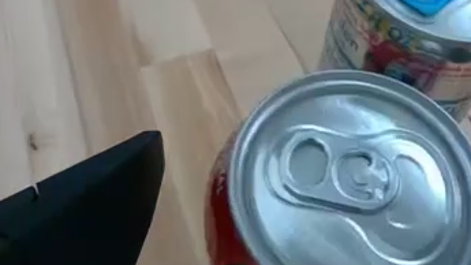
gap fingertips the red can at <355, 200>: 2.0cm
